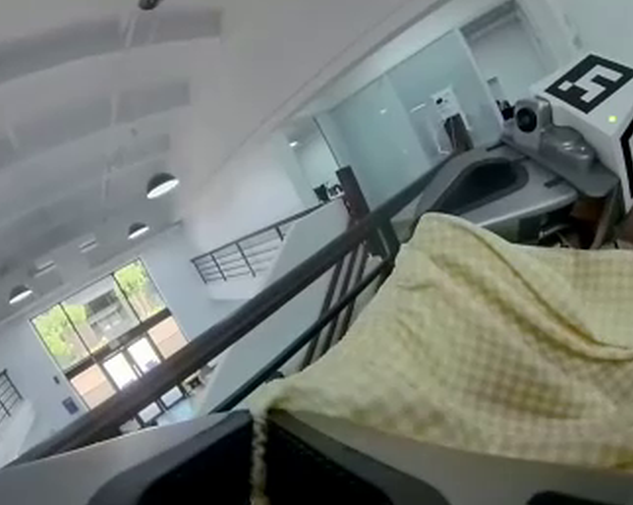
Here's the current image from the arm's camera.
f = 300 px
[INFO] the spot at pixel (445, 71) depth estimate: 399 cm
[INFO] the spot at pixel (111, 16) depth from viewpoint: 217 cm
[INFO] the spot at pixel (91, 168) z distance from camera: 436 cm
